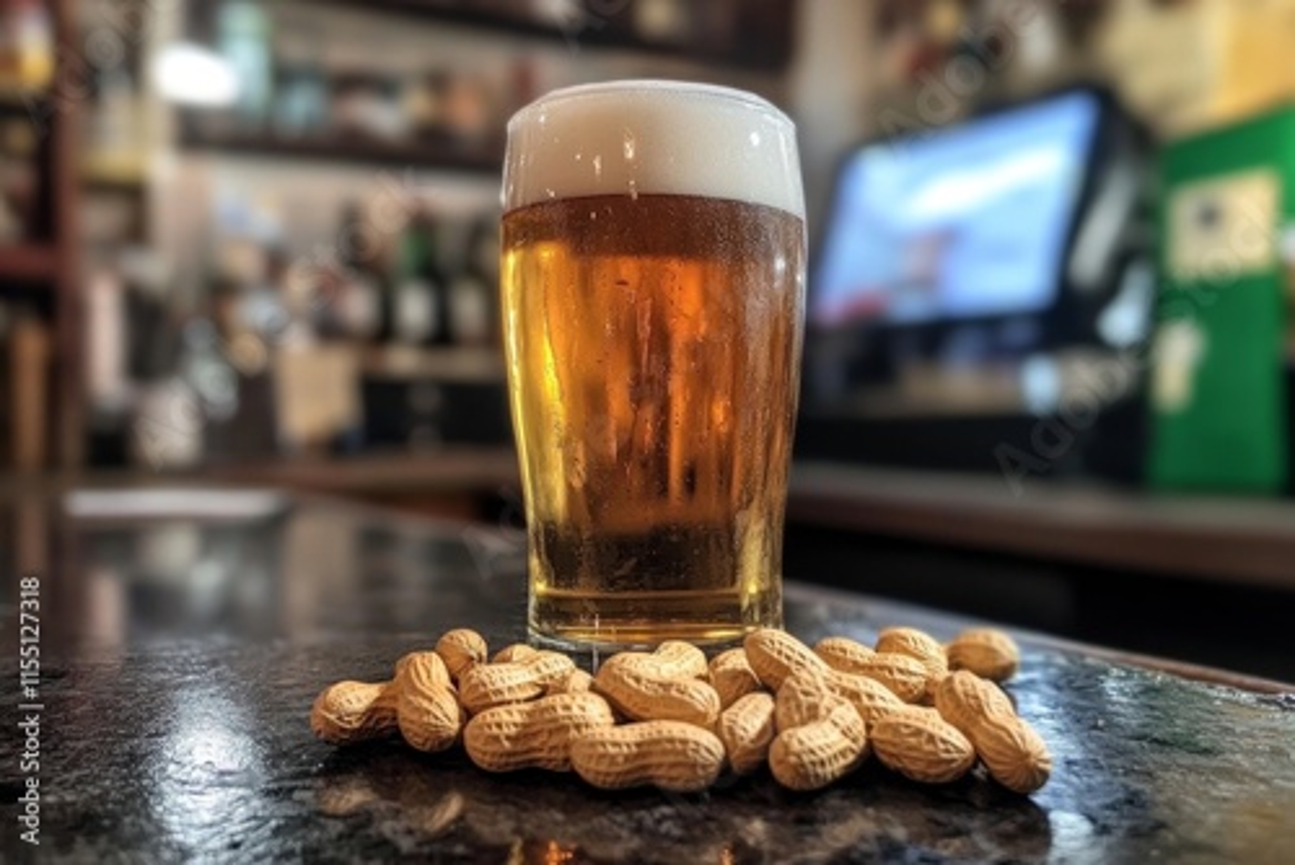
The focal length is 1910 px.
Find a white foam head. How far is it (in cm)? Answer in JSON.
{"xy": [653, 146], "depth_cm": 52.1}
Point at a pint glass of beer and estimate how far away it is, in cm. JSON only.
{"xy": [653, 356], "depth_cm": 51.5}
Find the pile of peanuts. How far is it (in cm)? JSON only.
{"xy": [710, 710], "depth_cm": 46.2}
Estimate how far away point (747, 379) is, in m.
0.521
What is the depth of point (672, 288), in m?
0.515
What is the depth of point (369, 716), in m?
0.462
